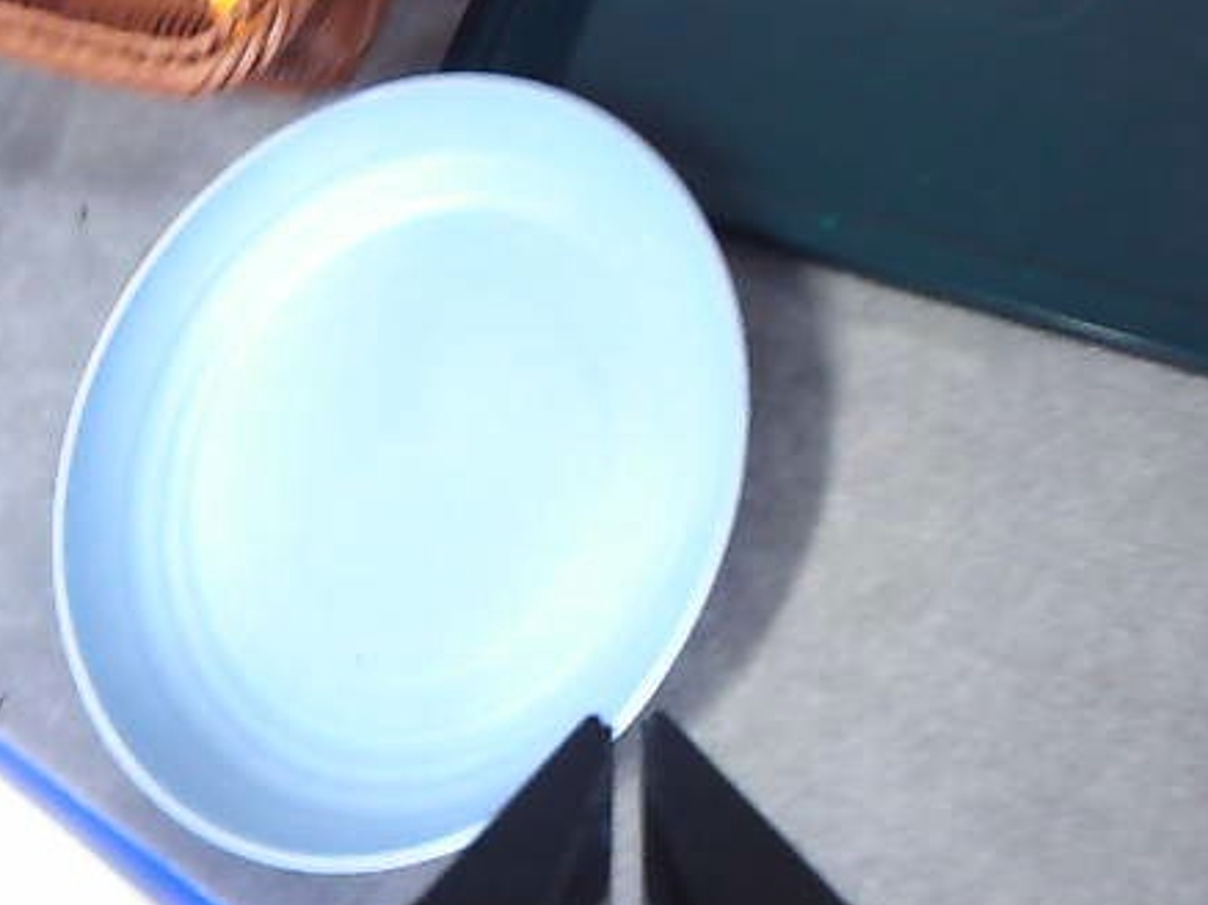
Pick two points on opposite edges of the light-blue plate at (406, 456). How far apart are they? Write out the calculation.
Actual size ≈ 19.4 cm
Opposite edges: (83, 698), (710, 238)
Size in pixels = √((710 - 83)² + (698 - 238)²) = 778 px
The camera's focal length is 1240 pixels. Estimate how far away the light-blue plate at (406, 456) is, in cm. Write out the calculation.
Depth = focal length · actual size / size in pixels = 1240 · 19.4 / 778 = 30.9 cm
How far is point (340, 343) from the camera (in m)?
0.352
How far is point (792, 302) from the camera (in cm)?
29.6
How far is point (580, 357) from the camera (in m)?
0.316
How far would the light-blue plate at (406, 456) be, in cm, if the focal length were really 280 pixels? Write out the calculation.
Depth = focal length · actual size / size in pixels = 280 · 19.4 / 778 = 7.0 cm
